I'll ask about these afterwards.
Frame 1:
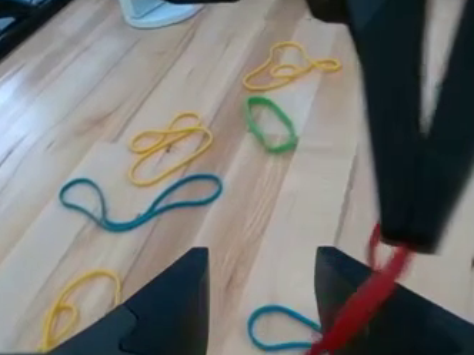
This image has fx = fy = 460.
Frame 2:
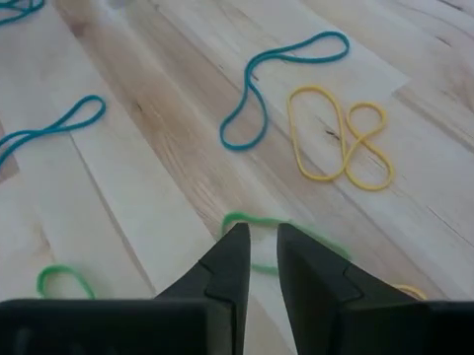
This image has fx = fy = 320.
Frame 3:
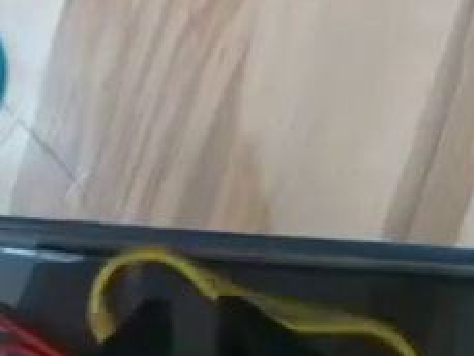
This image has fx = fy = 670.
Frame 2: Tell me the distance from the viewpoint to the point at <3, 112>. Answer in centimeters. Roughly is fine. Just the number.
26

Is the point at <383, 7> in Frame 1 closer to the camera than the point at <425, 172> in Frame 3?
Yes.

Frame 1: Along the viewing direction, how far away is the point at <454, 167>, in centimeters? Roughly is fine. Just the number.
7

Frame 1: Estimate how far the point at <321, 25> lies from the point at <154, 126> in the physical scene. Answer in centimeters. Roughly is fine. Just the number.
22

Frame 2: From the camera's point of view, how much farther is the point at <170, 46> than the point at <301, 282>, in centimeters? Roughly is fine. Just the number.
19

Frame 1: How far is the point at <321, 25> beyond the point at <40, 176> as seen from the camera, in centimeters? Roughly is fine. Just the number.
11

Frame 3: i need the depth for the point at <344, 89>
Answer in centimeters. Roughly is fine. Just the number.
16

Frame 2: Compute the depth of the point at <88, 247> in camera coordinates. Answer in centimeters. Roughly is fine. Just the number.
20

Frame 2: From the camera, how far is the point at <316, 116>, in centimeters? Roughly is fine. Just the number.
22

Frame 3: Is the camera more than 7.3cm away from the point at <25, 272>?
Yes.

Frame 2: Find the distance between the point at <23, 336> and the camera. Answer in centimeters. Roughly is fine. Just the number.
4

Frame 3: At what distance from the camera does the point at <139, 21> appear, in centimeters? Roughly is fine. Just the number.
16

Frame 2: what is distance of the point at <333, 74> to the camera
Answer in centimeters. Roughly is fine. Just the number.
24

